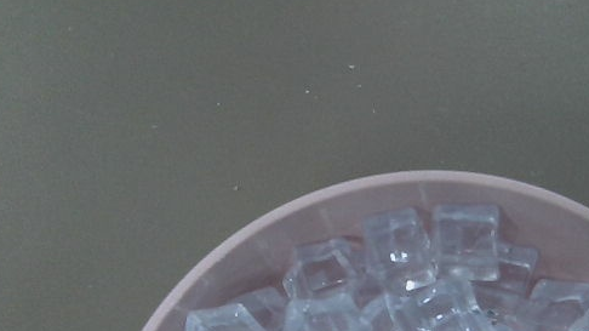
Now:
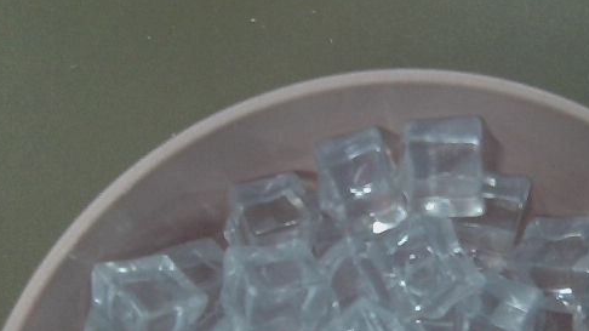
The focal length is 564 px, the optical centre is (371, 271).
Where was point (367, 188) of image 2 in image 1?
[404, 256]
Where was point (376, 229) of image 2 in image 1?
[408, 287]
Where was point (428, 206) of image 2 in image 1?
[452, 271]
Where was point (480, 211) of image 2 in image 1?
[495, 277]
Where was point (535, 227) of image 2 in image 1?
[542, 287]
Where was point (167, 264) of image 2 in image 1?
[242, 311]
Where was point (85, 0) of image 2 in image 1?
[165, 69]
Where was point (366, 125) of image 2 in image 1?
[405, 205]
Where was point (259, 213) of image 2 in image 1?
[314, 269]
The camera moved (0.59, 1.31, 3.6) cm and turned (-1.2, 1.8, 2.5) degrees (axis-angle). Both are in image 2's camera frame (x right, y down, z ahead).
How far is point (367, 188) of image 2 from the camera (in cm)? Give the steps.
Match in image 1: (404, 256)
Lens distortion: small
With the camera's turn undone = (404, 256) rotated by (1.2, -1.8, -2.5) degrees = (385, 243)
Shift in y = 243 − 188 = 55 px
Pixels from centre = 243 − 271 = -28 px
Depth = (focal length × move down − pixels from centre × move ahead) / shift = (564 × 1.31 − (-28) × 3.6) / 55 = (738.84 − (-100.8)) / 55 = 839.64 / 55 = 15.3 cm
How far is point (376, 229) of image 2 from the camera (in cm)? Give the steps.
Match in image 1: (408, 287)
Lens distortion: small
With the camera's turn undone = (408, 287) rotated by (1.2, -1.8, -2.5) degrees = (391, 274)
Shift in y = 274 − 229 = 45 px
Pixels from centre = 274 − 271 = 3 px
Depth = (focal length × move down − pixels from centre × move ahead) / shift = (564 × 1.31 − 3 × 3.6) / 45 = (738.84 − 10.8) / 45 = 728.04 / 45 = 16.2 cm
